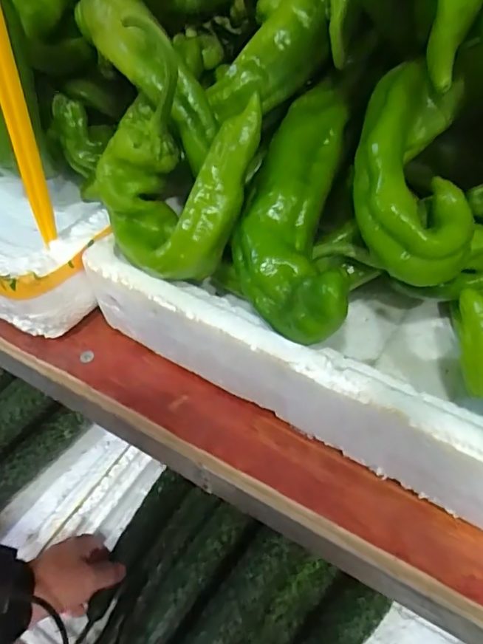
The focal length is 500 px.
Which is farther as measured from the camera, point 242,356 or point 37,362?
point 37,362

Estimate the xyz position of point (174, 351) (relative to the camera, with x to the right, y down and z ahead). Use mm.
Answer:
(-36, 16, 271)

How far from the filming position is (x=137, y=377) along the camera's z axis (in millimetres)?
278

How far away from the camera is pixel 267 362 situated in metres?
0.22

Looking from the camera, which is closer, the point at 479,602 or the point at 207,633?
the point at 479,602

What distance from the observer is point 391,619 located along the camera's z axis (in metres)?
0.51

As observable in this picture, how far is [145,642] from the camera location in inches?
16.77

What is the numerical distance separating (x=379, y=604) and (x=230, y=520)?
0.543 ft

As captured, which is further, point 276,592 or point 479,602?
point 276,592

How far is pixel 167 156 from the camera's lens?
0.779ft

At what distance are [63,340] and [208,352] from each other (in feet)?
0.34

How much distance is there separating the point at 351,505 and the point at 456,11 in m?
0.20

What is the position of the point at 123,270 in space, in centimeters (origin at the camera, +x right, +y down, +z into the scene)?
(-6.0, -2.6, 25.6)

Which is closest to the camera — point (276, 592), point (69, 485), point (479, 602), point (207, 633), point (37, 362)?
point (479, 602)

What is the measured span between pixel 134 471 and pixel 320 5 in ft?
1.77

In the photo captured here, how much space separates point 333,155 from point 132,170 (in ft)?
0.32

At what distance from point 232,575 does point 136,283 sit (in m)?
0.34

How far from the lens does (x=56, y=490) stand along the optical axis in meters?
0.63

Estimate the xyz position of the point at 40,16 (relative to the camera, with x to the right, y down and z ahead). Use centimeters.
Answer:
(-12.4, -18.8, 31.0)

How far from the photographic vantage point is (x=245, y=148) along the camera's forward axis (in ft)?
0.73

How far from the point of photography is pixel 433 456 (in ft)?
0.63

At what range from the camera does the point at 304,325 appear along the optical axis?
0.21 meters

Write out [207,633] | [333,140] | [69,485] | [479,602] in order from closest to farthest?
1. [479,602]
2. [333,140]
3. [207,633]
4. [69,485]
